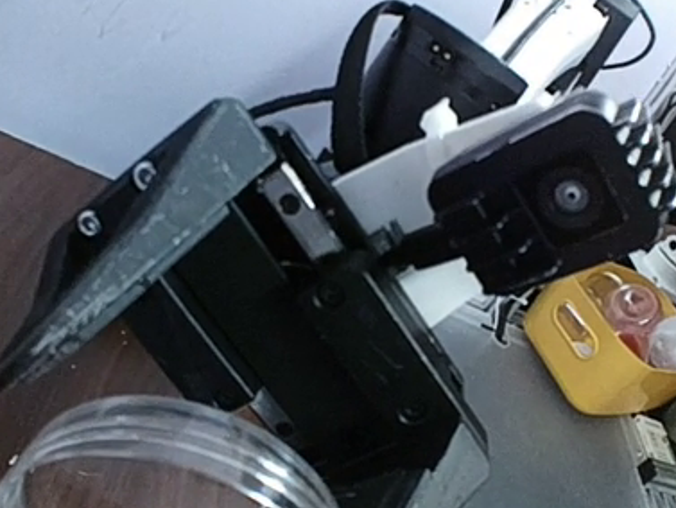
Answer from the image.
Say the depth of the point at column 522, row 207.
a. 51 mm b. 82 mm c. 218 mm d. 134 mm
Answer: d.
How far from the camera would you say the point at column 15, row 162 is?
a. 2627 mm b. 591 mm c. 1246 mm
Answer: b.
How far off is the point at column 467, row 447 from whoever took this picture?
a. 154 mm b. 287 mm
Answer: a.
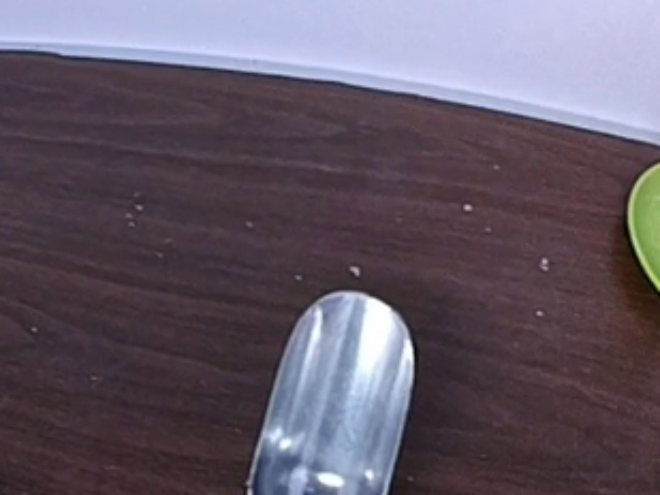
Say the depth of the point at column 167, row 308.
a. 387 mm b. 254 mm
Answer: a.
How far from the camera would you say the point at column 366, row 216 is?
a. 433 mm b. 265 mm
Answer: a.
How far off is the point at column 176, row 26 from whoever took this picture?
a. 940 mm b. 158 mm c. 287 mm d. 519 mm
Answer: d.
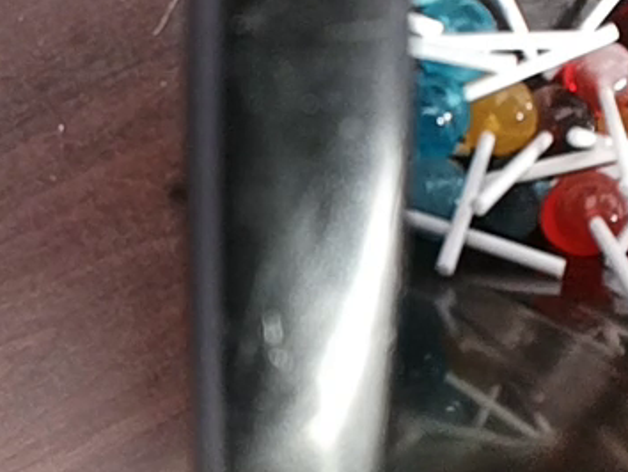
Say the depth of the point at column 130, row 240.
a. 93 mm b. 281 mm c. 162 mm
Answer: c.
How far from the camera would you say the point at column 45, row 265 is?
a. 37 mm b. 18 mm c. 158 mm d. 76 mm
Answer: c.
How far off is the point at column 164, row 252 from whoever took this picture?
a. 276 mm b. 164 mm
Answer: b.
